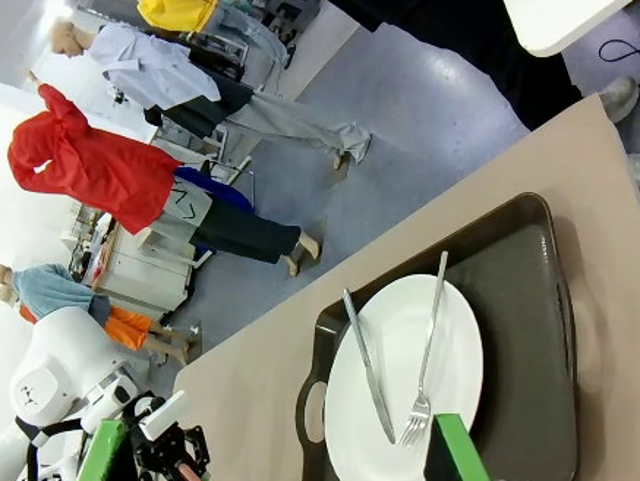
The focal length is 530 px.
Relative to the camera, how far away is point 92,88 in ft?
14.455

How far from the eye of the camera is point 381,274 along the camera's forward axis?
0.647 m

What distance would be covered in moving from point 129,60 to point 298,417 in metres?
2.013

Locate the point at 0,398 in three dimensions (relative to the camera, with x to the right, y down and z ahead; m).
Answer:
(-2.952, 1.408, 4.140)

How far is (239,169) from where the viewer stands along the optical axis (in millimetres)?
4505

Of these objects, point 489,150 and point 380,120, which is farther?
point 380,120

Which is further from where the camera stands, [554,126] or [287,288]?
[287,288]

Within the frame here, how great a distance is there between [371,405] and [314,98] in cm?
321.1

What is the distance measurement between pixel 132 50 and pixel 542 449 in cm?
232.4

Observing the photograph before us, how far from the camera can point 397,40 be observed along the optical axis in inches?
111.06

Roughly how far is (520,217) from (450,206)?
0.135m

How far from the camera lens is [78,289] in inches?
144.96

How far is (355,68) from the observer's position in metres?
3.202

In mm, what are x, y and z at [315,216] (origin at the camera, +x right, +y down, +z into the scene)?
(-24, -135, 2958)

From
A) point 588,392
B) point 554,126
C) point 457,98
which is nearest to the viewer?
point 588,392

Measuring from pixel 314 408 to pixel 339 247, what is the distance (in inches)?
74.17

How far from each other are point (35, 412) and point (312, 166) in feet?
8.911

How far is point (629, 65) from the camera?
1435 mm

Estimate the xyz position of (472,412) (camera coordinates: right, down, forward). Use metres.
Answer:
(0.140, 0.154, 0.453)

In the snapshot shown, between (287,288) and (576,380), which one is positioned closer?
(576,380)

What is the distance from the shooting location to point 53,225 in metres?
5.125

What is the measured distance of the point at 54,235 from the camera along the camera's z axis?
509.8cm

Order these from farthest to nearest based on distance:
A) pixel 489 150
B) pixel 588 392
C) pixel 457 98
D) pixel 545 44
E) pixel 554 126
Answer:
1. pixel 457 98
2. pixel 489 150
3. pixel 545 44
4. pixel 554 126
5. pixel 588 392
